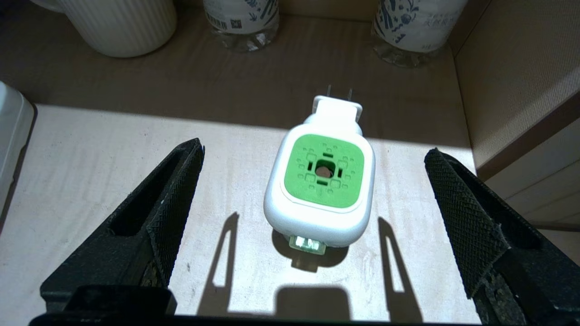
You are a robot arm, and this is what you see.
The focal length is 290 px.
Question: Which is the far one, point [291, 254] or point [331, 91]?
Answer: Point [331, 91].

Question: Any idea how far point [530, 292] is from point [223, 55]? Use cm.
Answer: 28.9 cm.

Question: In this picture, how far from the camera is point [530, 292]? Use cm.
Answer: 6.5 cm.

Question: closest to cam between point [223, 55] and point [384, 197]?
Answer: Point [384, 197].

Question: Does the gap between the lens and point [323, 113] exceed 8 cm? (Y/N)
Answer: Y.

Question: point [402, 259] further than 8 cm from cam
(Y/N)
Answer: Y.

